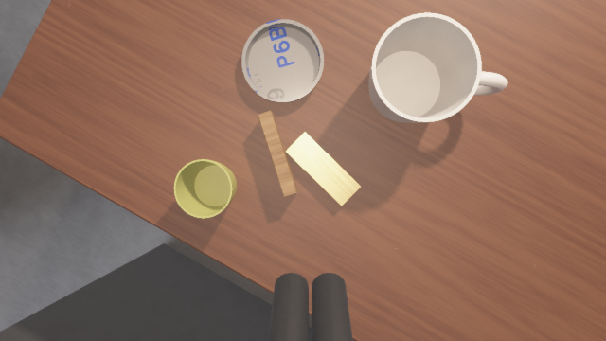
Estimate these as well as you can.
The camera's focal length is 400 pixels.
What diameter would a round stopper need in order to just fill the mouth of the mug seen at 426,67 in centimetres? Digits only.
7.0
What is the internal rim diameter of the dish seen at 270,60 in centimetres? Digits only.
6.3
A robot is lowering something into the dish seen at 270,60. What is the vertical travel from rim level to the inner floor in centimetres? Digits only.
0.9
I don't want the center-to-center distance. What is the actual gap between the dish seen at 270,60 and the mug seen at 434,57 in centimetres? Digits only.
3.9
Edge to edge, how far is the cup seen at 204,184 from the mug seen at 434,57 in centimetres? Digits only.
12.6
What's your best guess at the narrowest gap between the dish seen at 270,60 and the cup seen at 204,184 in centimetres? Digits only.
6.6
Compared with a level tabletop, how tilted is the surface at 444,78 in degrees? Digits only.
83
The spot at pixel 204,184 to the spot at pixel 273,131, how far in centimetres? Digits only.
7.7
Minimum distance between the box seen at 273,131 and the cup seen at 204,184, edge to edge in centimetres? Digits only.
3.4
